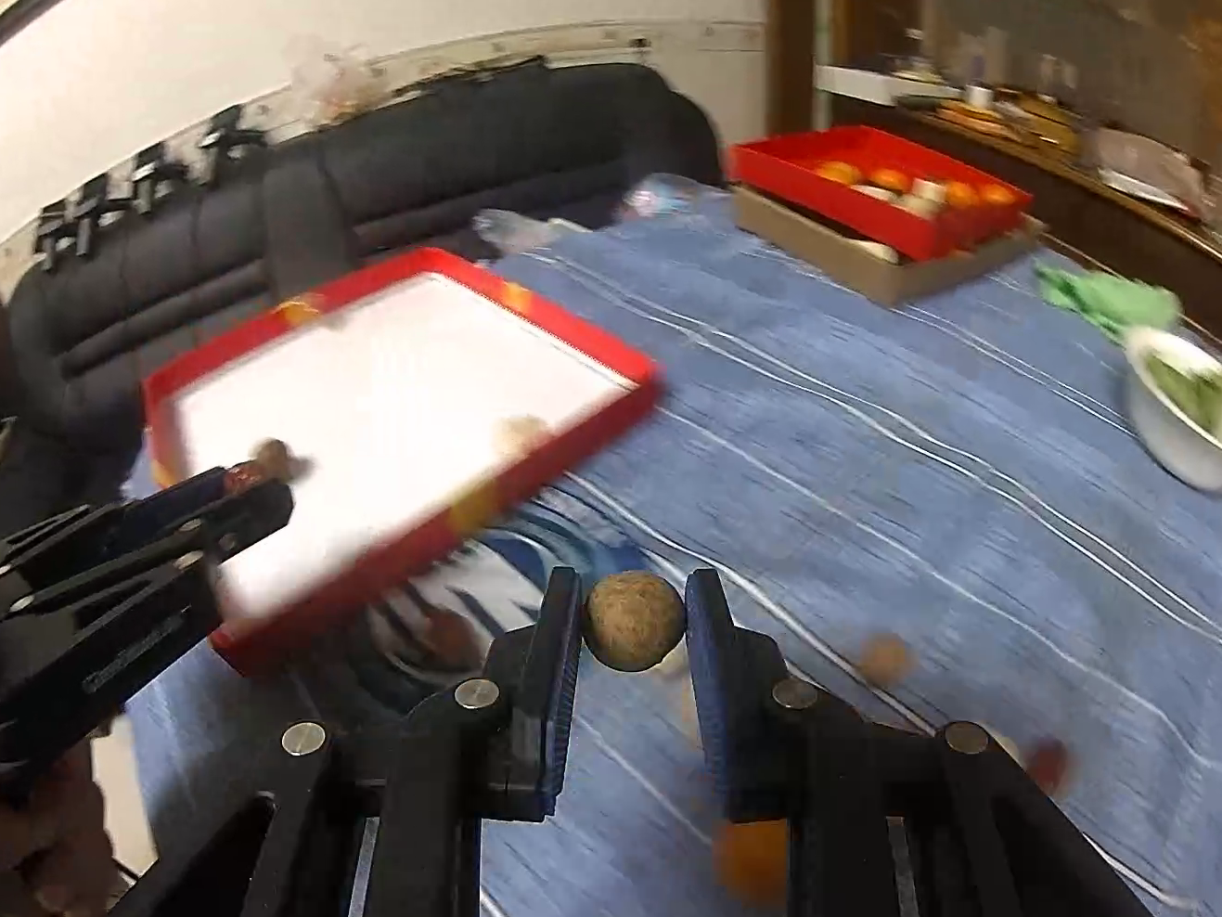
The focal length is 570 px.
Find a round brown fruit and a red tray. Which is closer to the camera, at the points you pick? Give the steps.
Round brown fruit: at (634, 620), depth ≈ 11.2 cm
Red tray: at (397, 411), depth ≈ 31.9 cm
Comparison: 11.2 < 31.9
Answer: round brown fruit
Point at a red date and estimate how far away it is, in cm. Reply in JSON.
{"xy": [1051, 761], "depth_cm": 14.5}
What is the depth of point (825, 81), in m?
0.96
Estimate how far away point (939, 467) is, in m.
0.27
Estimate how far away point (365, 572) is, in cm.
21.8
